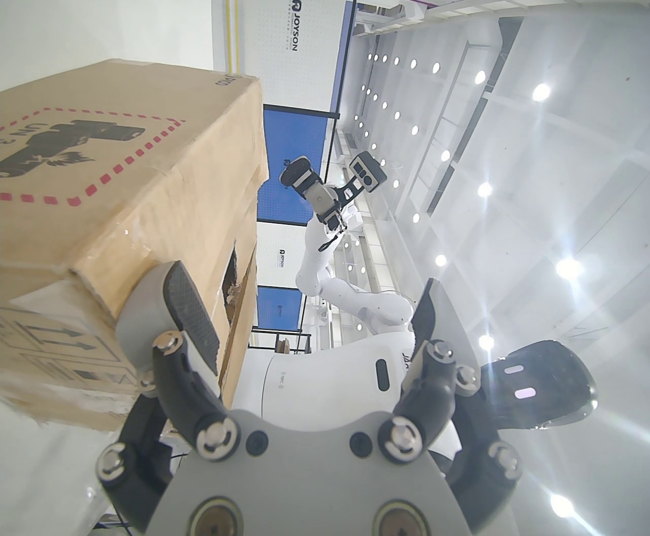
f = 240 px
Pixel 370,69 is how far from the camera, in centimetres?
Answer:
651.2 centimetres, roughly.
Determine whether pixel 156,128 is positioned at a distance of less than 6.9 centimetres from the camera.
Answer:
No
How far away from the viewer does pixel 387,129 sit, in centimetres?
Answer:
That's 669.3 centimetres.
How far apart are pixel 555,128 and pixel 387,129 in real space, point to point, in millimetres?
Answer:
The distance is about 4236 millimetres.
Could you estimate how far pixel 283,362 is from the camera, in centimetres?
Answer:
Depth: 59.3 centimetres.
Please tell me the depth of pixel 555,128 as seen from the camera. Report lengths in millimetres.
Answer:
The camera is 3182 millimetres from pixel 555,128.
